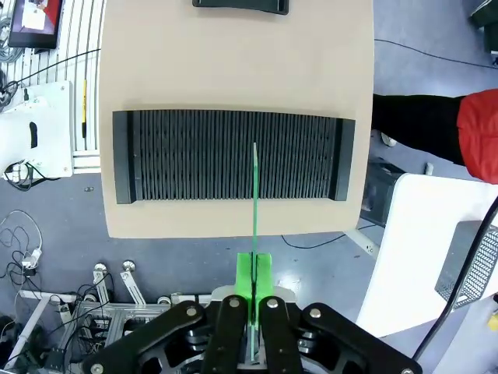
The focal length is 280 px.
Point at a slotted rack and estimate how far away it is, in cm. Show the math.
Location: (178, 156)
Endpoints: (234, 111), (234, 199)
Size in the image = 199 - 111 = 88 px
Real size ≈ 17.8 cm
Depth = focal length * real size / size in the image = 280 * 17.8 / 88 = 56.6 cm
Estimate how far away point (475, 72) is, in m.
1.60
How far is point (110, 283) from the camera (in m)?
1.53
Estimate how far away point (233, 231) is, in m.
0.61
